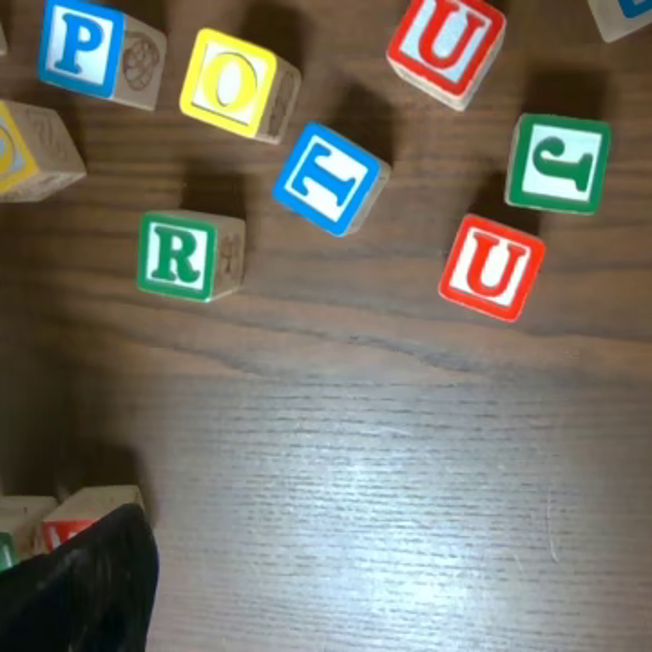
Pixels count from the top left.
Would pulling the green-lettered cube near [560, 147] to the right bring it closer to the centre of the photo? no
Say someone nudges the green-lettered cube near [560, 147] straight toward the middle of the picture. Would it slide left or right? left
